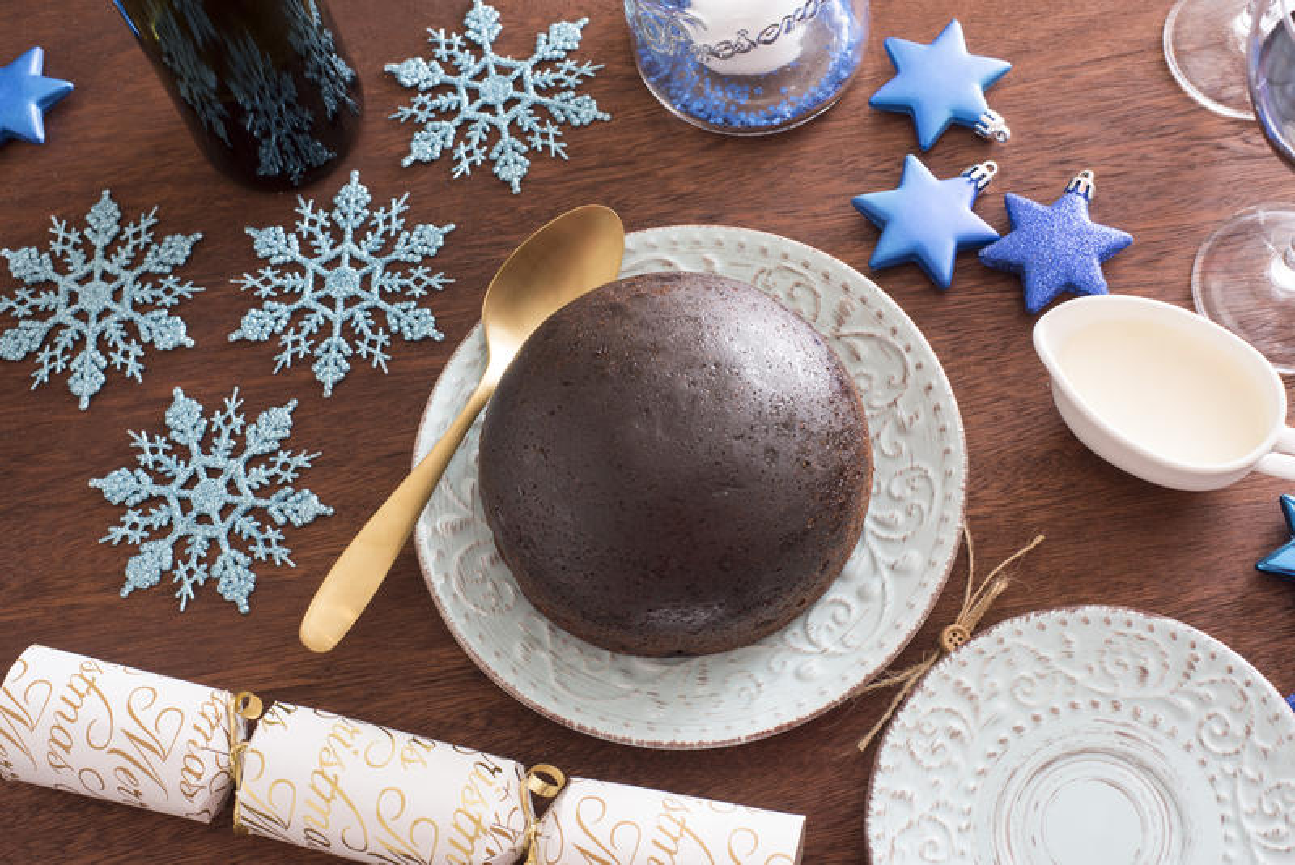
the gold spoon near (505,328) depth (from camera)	71 centimeters
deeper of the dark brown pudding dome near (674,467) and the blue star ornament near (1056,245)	The blue star ornament
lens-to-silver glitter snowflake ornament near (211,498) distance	72 centimeters
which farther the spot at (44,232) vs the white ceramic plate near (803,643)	The spot at (44,232)
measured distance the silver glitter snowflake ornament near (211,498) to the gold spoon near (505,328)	14 centimeters
